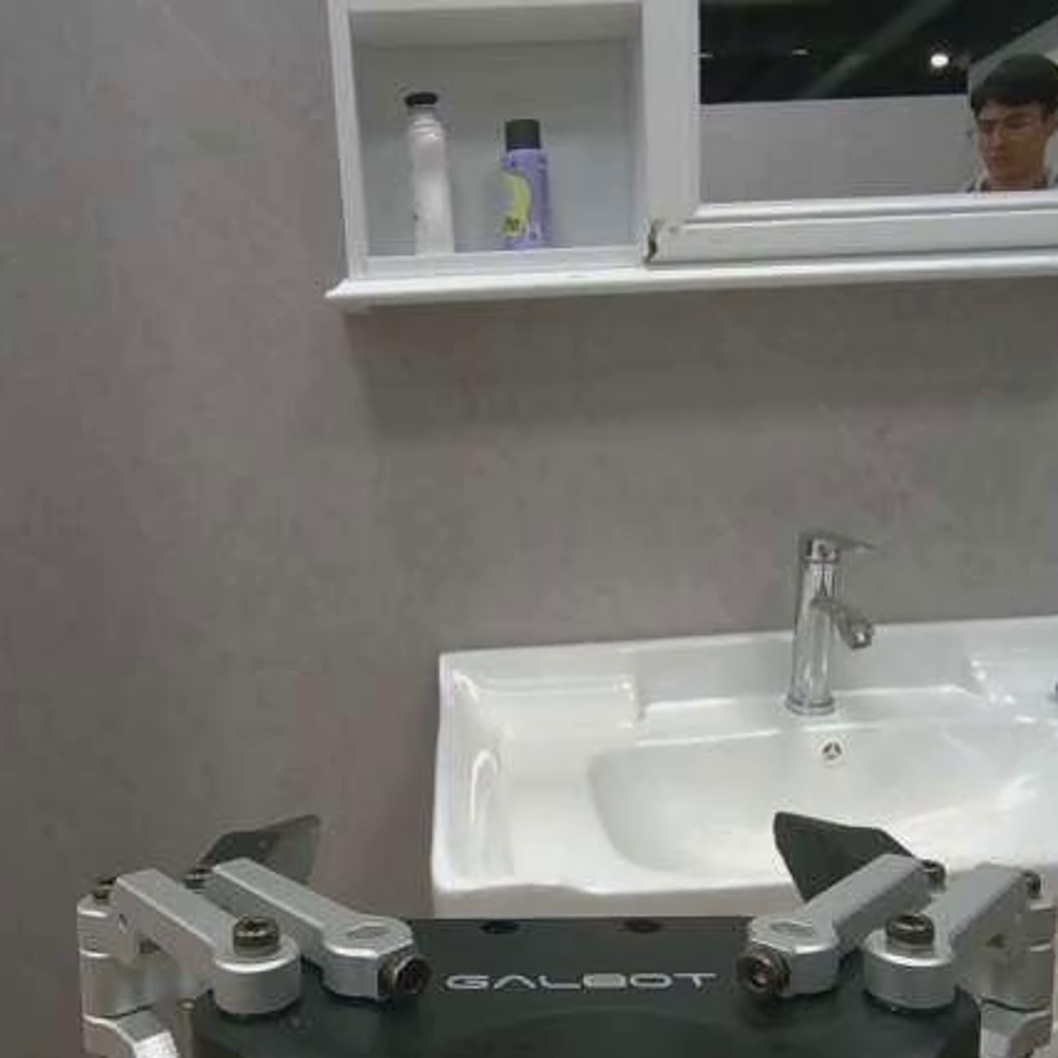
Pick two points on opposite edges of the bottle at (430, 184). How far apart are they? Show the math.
Physical span ≈ 14.7 cm
Opposite edges: (423, 92), (435, 250)
Span in the image = √((435 − 423)² + (250 − 92)²) = 158 px
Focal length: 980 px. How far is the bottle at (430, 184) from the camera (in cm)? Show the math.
Distance from the camera = focal length × physical span ÷ span in the image = 980 × 14.7 ÷ 158 = 91.2 cm
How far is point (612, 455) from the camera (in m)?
1.03
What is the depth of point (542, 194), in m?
0.91
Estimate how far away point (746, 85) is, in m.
0.88
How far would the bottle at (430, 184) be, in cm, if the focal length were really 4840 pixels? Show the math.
Distance from the camera = focal length × physical span ÷ span in the image = 4840 × 14.7 ÷ 158 = 450.3 cm
